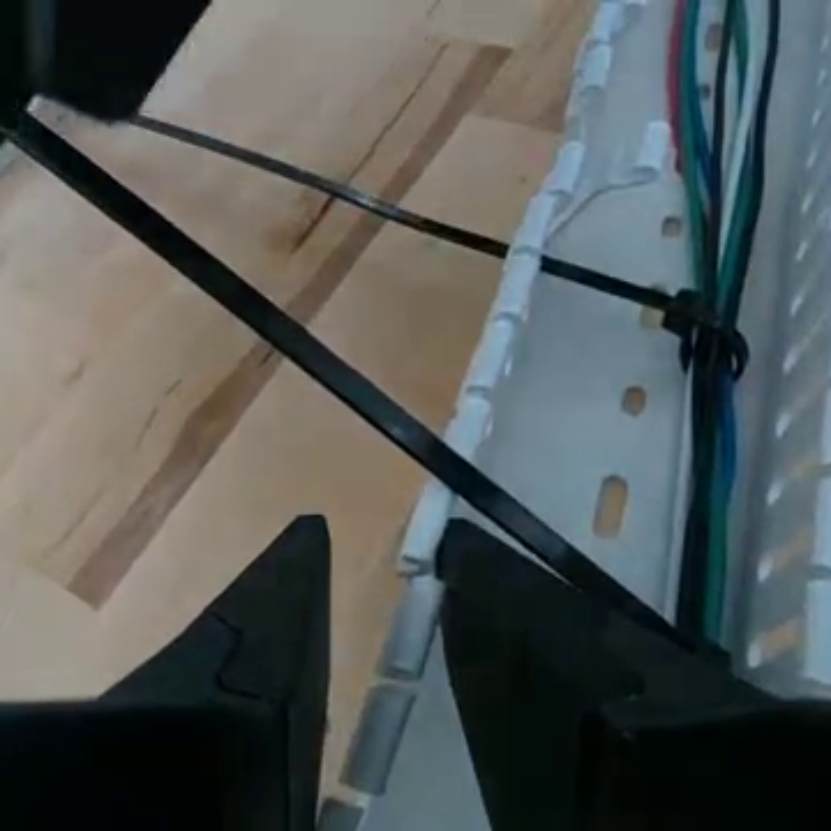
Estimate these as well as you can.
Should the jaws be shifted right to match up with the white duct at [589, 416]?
yes
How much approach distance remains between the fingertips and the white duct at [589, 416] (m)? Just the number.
0.048
